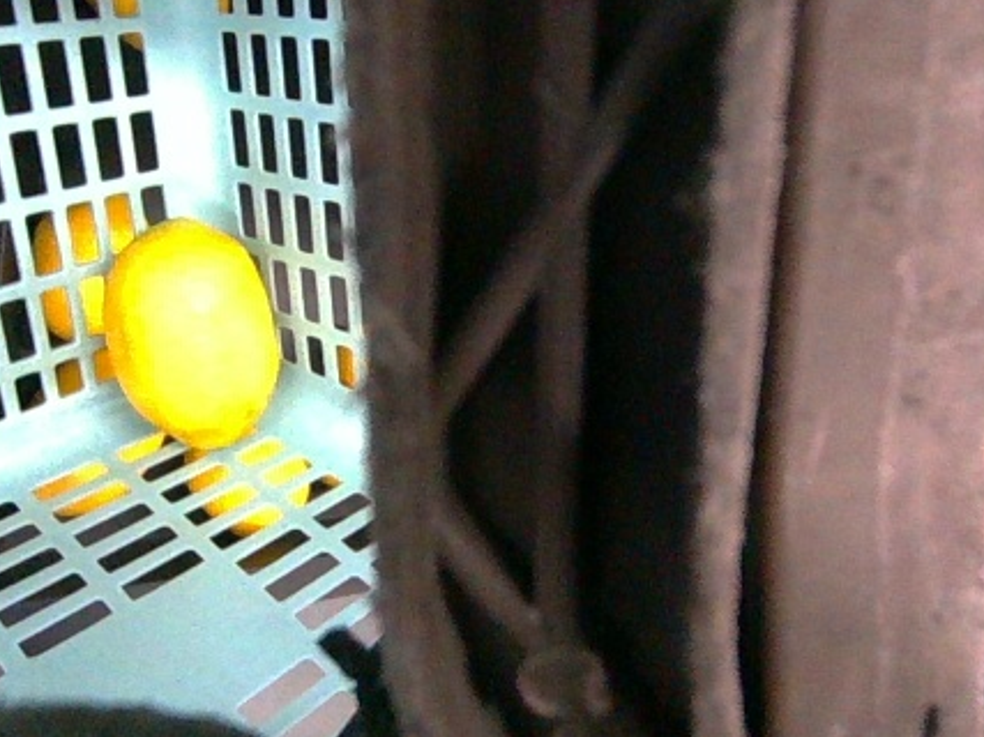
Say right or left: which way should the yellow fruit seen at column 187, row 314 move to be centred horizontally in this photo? right
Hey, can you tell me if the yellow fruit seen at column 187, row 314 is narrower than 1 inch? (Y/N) N.
